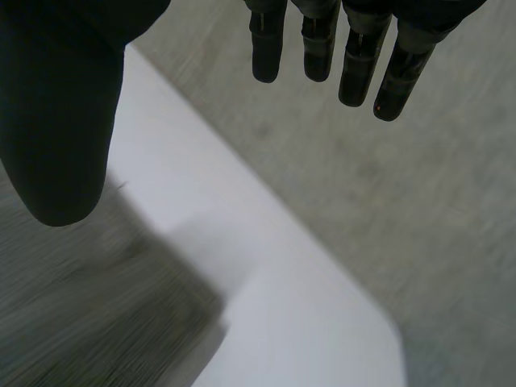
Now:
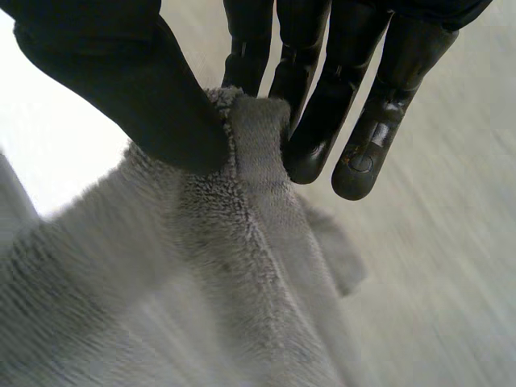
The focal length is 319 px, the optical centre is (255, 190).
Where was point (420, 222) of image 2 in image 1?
[444, 131]
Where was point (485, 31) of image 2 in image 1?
out of view
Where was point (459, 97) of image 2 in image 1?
out of view
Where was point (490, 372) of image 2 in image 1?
out of view
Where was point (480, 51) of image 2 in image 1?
out of view
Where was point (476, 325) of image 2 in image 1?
out of view
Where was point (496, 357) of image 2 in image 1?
out of view
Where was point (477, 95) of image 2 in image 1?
out of view
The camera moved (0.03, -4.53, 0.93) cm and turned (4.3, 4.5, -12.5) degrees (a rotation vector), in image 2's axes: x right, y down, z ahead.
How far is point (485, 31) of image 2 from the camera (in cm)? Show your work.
Match in image 1: out of view, so can't triangulate
Depth by eye ≈ 46.7 cm
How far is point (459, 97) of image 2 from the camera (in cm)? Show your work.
Match in image 1: out of view, so can't triangulate
Depth by eye ≈ 48.4 cm
